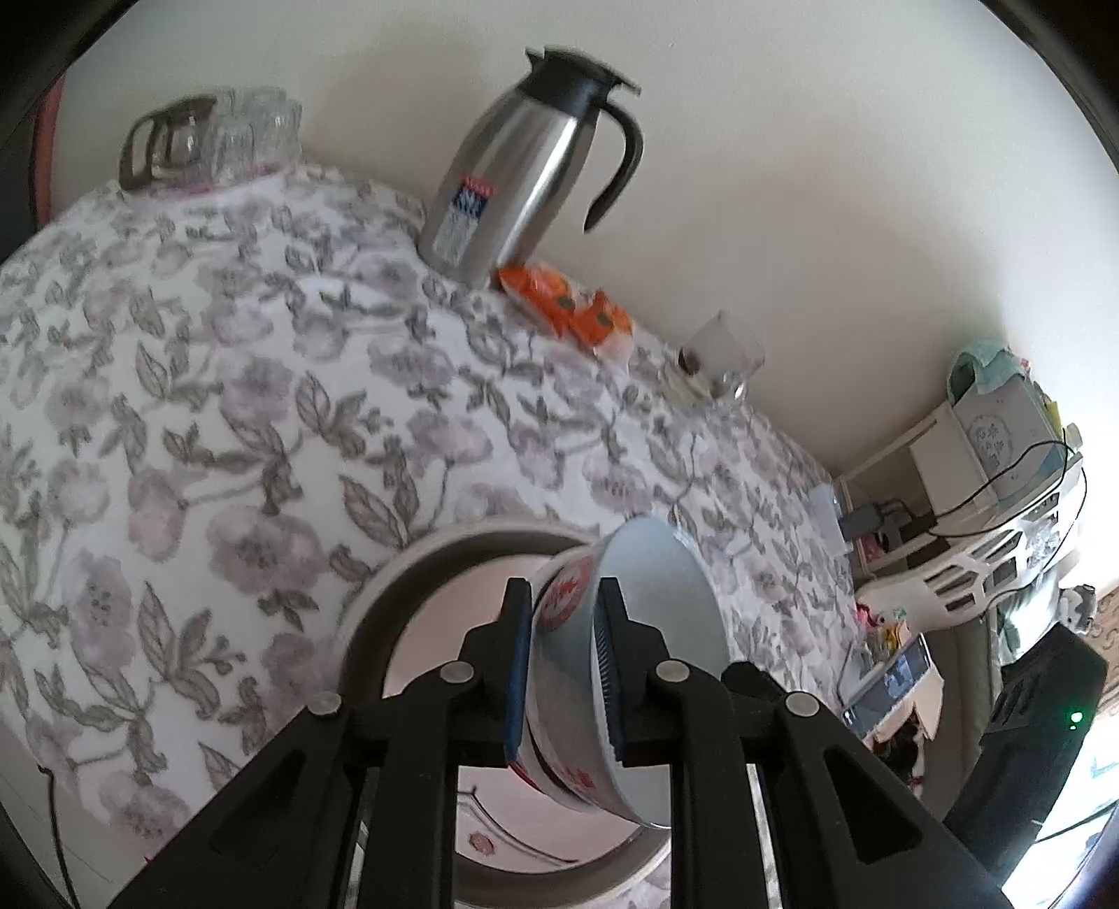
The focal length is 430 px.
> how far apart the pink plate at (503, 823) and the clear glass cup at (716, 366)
about 46.9 cm
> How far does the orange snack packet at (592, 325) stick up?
about 4.2 cm
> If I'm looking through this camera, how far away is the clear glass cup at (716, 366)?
about 45.4 cm
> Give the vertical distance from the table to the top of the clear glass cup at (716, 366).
about 11.2 cm
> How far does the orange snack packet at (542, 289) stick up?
about 4.2 cm
